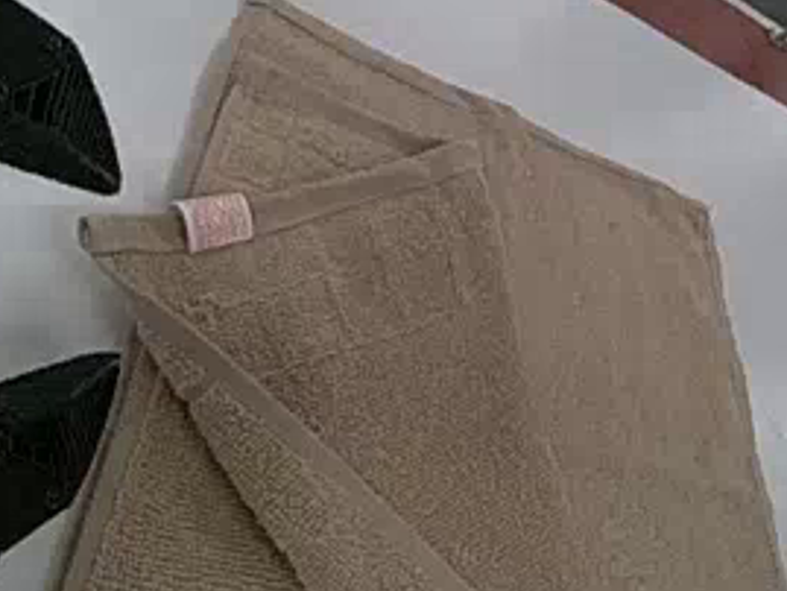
**Question:** Compared to 1 centimeter, is the small white label @ 220,212 wider?
**Answer:** yes

**Question:** What's the depth to the brown terry towel @ 452,449? Round it.
**Answer:** 26 centimeters

**Question:** If I'm looking through this camera, how far away is the small white label @ 220,212? Round it.
**Answer:** 24 centimeters

